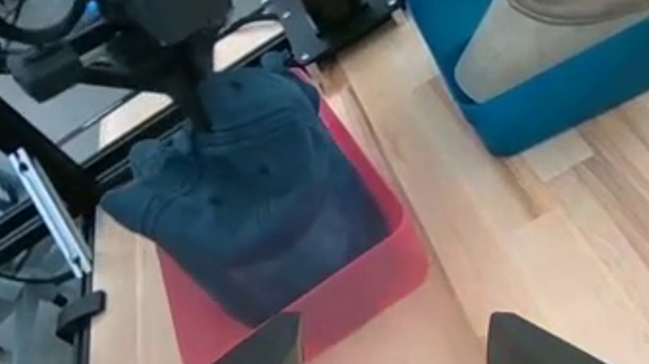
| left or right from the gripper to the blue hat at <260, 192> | left |
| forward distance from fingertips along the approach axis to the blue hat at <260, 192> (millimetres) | 334 |
